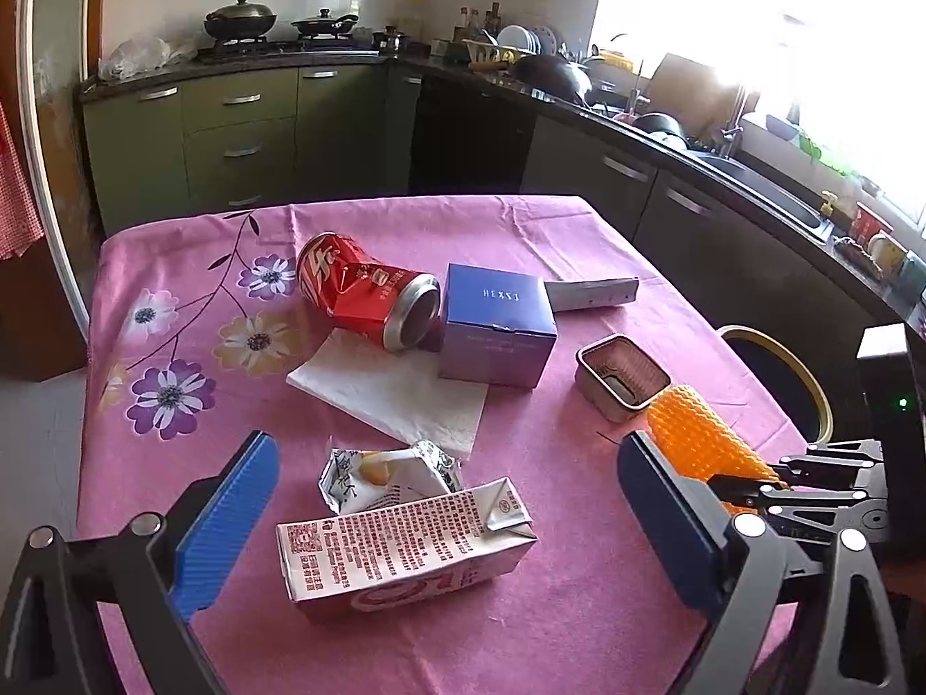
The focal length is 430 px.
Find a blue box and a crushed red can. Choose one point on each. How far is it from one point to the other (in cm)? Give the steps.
Blue box: at (499, 323), depth ≈ 28.4 cm
Crushed red can: at (390, 305), depth ≈ 28.6 cm
Difference in the image plane ≈ 7.4 cm
Depth difference = 28.6 − 28.4 = 0.2 cm
Total distance = √(difference in the image plane² + depth difference²) = √(7.4² + 0.2²) = 7.4 cm
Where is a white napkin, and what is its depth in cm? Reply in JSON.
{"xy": [395, 392], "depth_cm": 28.6}
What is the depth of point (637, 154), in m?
0.858
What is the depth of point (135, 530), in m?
0.061
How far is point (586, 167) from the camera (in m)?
0.988
